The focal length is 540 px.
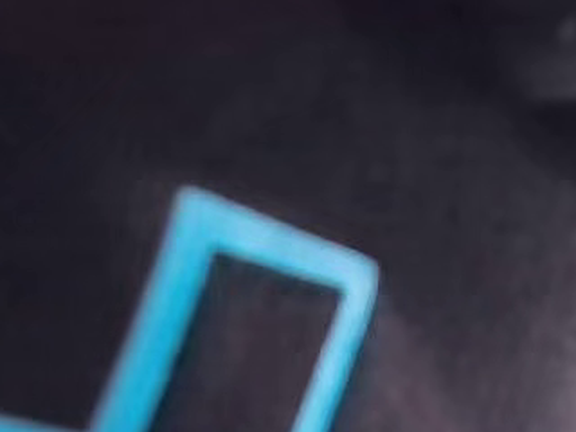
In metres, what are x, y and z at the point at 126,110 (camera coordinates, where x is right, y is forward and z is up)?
(-0.012, 0.048, 0.008)

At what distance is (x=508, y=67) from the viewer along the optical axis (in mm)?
60

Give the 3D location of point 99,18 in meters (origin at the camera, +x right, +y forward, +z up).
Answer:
(-0.014, 0.048, 0.015)

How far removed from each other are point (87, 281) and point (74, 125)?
0.01m

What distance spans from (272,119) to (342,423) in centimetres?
2.9

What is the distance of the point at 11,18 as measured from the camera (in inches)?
2.03

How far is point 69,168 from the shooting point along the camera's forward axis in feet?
0.16

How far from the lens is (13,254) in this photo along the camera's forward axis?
0.160 ft

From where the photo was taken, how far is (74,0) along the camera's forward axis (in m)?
0.05

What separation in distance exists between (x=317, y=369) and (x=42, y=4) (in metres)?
0.04

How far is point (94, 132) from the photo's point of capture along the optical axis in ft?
0.16

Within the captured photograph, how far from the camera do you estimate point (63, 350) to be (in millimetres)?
48

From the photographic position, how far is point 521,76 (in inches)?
2.39

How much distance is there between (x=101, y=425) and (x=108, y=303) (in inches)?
0.40

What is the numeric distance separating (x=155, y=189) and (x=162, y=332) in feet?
0.04

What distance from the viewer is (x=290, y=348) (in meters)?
0.05

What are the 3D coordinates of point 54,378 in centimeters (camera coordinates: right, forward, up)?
(-1.8, 4.7, -1.3)
